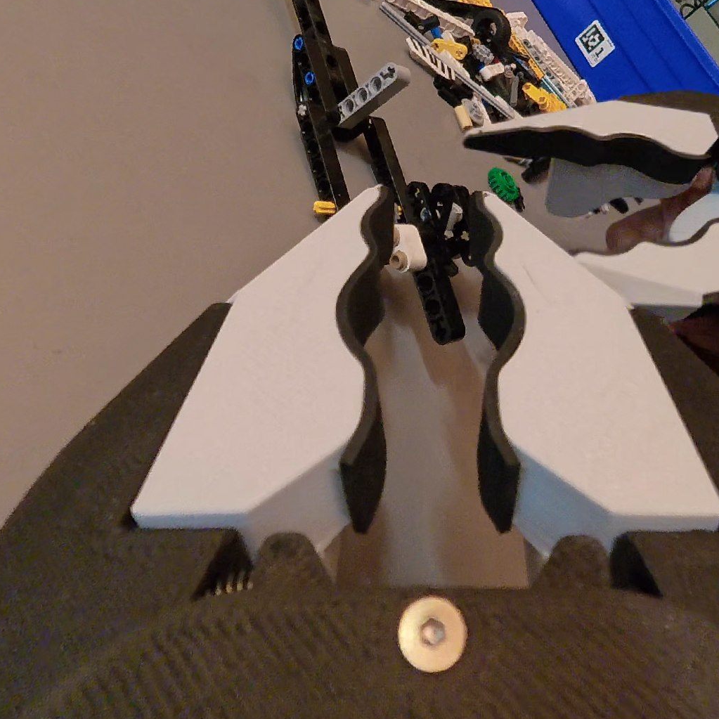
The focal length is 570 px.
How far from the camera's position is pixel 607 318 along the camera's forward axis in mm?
87

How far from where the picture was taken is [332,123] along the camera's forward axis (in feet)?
0.69

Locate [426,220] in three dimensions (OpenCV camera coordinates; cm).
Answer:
(2.3, -4.8, 18.1)

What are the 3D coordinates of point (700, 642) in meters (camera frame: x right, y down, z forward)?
(0.031, 0.024, 0.052)

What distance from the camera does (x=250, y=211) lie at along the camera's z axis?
18.5 centimetres

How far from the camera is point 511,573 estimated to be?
19.2 centimetres

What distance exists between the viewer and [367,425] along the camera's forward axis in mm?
78

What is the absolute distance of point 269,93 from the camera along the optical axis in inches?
8.43

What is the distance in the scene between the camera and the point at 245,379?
0.09 metres

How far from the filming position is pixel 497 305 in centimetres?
10.0

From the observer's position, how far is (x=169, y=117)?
0.589ft

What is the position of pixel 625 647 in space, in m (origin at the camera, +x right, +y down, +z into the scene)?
(0.024, 0.024, 0.052)
